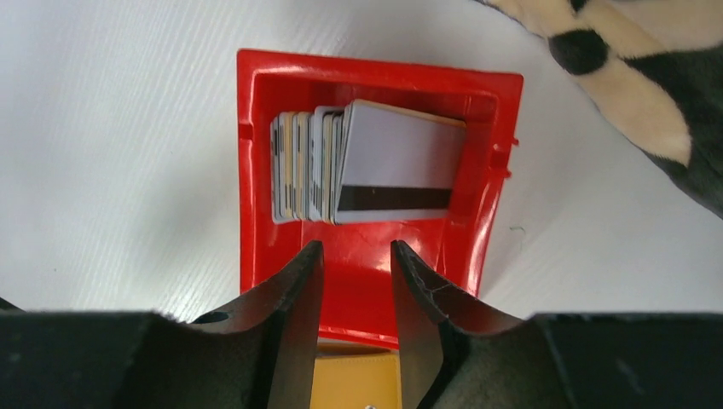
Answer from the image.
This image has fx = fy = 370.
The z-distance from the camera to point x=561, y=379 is 1.2 in.
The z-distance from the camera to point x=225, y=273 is 11.1 in.
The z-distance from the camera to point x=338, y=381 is 11.1 in.
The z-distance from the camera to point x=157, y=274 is 11.5 in.
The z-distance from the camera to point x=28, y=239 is 11.7 in.
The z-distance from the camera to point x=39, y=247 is 11.7 in.
